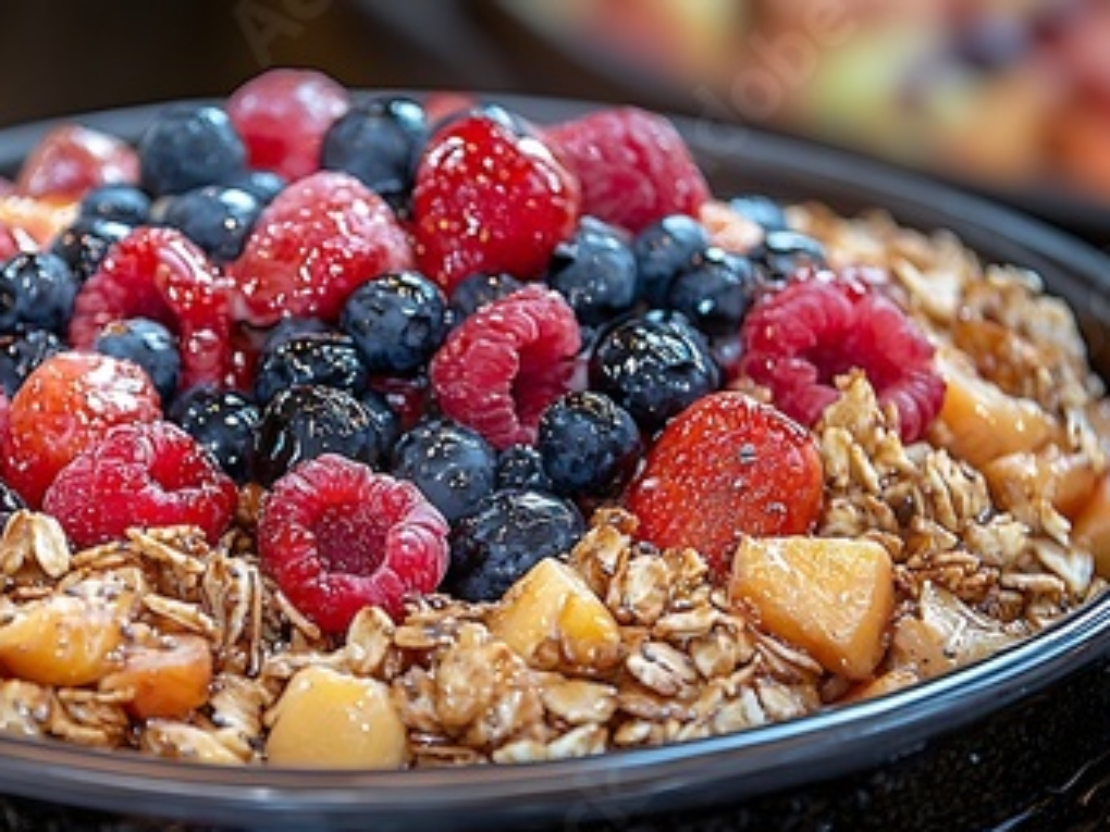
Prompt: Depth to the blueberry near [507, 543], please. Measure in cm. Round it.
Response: 33

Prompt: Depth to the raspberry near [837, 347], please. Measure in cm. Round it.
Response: 36

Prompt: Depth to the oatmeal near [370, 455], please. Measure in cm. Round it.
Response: 34

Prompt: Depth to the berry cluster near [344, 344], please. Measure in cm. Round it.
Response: 35

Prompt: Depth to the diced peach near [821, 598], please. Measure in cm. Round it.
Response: 32

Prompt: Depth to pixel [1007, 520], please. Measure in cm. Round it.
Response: 34

